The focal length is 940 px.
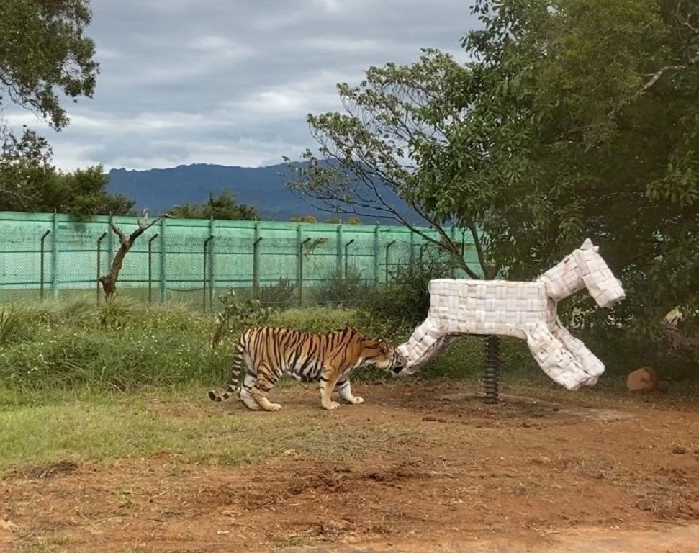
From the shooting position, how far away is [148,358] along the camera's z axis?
11.2 m

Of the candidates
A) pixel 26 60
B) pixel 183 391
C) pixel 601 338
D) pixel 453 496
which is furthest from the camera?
pixel 26 60

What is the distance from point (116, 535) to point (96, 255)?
17805mm

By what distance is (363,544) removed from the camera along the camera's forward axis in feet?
17.3

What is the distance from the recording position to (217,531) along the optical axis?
5.47 m

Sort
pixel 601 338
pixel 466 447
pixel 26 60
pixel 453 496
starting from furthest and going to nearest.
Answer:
pixel 26 60
pixel 601 338
pixel 466 447
pixel 453 496

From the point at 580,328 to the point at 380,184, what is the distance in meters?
8.53

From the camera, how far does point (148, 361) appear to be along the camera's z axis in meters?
11.2

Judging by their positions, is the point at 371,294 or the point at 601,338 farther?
the point at 371,294

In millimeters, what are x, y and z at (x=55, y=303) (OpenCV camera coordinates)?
(-4460, 410, 14289)

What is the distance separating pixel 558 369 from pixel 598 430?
740 mm

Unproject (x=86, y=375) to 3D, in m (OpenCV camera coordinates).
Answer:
(-3.01, 1.13, 10.76)

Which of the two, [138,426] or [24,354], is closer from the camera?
[138,426]

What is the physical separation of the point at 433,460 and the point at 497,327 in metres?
2.79

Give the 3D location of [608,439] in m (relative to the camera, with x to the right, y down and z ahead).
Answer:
(2.36, 1.48, 8.56)

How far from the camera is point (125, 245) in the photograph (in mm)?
15570

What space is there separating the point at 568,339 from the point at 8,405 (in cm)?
583

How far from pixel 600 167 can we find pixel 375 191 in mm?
8852

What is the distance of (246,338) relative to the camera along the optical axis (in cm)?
1021

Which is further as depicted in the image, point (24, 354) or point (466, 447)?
point (24, 354)

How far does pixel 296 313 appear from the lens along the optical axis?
16281mm

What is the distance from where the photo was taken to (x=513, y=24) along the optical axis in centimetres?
1257

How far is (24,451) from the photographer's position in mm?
7363
